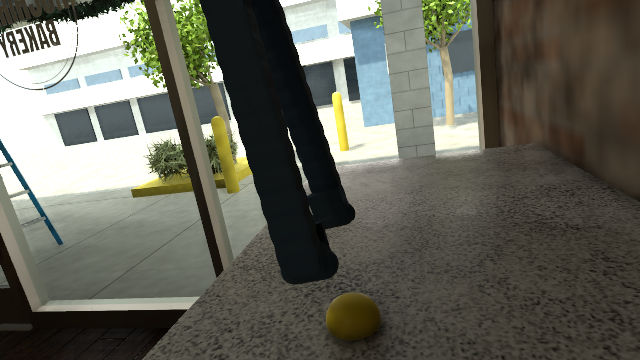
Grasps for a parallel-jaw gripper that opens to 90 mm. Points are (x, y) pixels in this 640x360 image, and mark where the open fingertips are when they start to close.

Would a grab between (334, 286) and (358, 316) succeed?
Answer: No

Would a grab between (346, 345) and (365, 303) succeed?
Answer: Yes

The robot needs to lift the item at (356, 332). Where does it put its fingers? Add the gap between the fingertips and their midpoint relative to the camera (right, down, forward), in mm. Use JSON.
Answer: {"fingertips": [[324, 340], [379, 304]], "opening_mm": 76, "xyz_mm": [35, 146, 383]}

